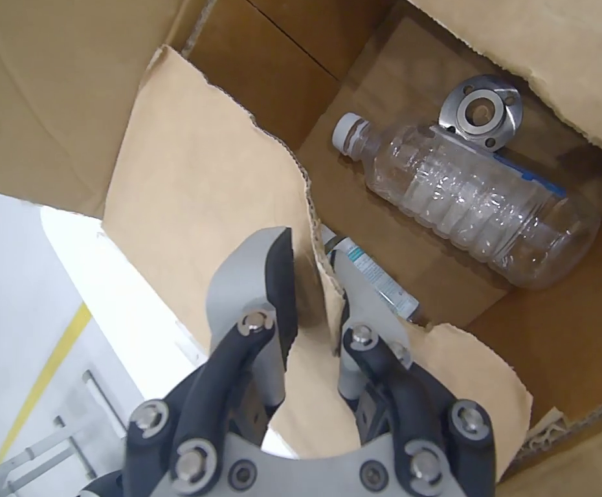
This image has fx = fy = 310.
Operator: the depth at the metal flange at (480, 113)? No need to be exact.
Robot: 23 centimetres
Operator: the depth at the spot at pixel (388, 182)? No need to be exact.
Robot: 25 centimetres
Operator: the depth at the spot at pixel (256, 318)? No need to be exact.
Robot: 9 centimetres
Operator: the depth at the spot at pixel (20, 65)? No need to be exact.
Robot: 12 centimetres
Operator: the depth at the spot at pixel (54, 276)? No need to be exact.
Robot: 167 centimetres
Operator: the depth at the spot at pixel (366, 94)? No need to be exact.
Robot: 27 centimetres
